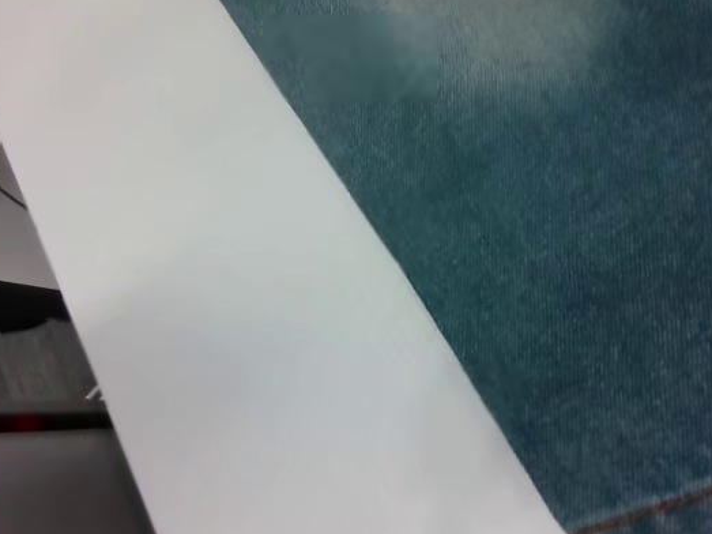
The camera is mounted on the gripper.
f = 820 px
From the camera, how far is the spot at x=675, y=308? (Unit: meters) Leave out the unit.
0.188
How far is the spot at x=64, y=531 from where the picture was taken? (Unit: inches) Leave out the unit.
20.0
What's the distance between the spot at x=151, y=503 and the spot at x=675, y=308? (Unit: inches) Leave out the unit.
6.5
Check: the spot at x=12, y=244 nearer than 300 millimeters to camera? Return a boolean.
False
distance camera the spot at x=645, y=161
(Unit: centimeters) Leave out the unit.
19.5
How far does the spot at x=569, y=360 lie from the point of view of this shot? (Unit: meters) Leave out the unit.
0.198
